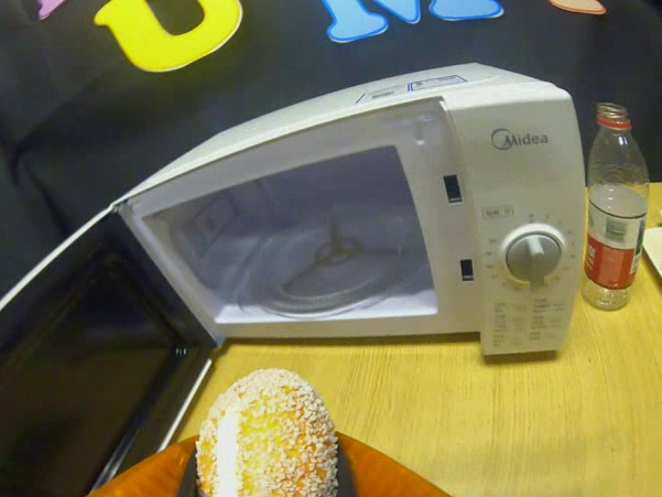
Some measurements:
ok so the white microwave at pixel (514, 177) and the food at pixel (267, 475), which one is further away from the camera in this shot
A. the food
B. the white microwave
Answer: B
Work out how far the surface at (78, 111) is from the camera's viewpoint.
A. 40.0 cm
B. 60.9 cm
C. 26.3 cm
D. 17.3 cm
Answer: B
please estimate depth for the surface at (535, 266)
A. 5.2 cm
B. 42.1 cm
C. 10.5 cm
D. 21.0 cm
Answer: D
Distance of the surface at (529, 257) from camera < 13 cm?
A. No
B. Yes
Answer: A
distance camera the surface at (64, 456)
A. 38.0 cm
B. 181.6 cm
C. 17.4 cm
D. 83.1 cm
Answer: C
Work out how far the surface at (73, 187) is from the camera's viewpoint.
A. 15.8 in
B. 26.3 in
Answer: B
